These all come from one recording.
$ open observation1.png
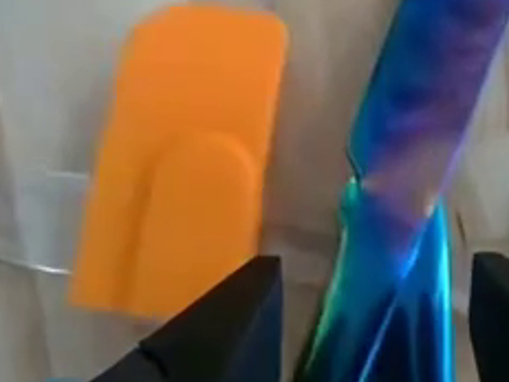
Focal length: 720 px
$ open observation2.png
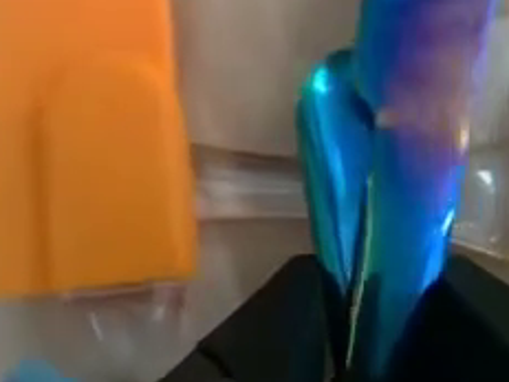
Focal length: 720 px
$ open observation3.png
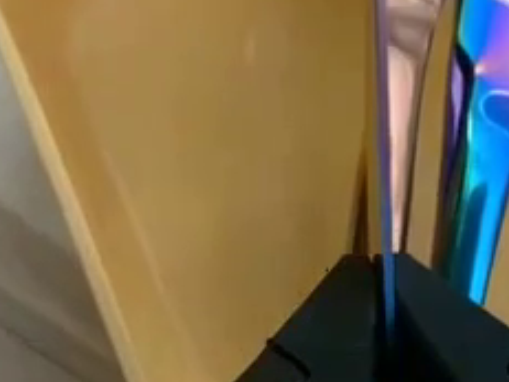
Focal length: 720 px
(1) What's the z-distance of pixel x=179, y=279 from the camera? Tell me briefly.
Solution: That's 17.4 centimeters.
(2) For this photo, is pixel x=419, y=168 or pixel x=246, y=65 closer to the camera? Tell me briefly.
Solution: Going with pixel x=419, y=168.
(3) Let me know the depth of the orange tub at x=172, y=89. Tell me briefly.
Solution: Depth: 18.7 centimeters.
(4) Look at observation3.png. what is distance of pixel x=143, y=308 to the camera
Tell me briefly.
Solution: About 16.3 centimeters from the camera.
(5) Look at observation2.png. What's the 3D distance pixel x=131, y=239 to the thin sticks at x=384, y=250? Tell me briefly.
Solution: Looks like 3.5 centimeters.
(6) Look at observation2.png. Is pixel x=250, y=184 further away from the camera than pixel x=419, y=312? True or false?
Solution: true
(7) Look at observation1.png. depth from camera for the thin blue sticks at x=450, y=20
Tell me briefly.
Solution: 12.5 centimeters from the camera.
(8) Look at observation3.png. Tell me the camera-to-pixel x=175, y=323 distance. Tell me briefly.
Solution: The camera is 17.0 centimeters from pixel x=175, y=323.
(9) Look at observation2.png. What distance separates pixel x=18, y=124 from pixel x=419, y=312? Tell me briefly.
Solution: About 6.4 centimeters, straight-line.
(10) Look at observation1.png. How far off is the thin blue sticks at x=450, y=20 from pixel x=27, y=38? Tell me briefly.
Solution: I get 8.3 centimeters.
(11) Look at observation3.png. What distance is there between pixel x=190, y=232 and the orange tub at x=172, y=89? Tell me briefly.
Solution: About 3.8 centimeters apart.
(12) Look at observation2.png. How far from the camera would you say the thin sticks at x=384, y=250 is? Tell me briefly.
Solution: About 9.5 centimeters.
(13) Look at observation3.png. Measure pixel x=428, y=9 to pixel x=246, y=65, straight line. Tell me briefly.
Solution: Around 6.3 centimeters.
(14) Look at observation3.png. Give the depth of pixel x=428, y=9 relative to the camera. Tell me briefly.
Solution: About 14.0 centimeters.
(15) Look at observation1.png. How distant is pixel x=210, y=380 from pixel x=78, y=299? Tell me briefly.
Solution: Somewhere around 6.3 centimeters.
